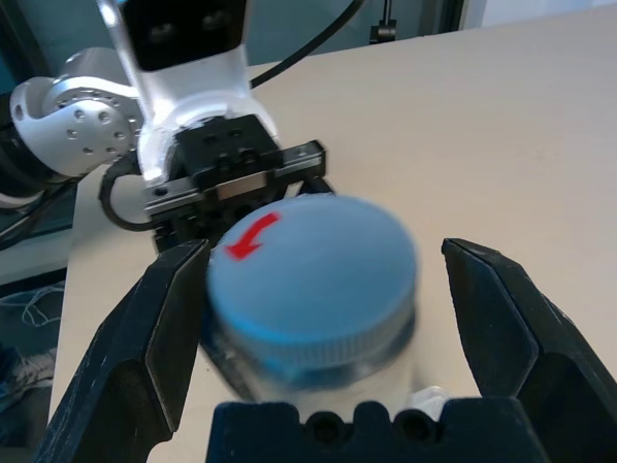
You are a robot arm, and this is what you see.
Input: Estimate how far from the lens the surface at <556, 232> is.
Output: 37.4 centimeters
Input: Would the surface at <449, 6> be farther from the viewpoint than the surface at <11, 139>?
Output: yes
Input: For this photo, is the surface at <516, 217> or the surface at <439, 152> closer to the camera?
Output: the surface at <516, 217>
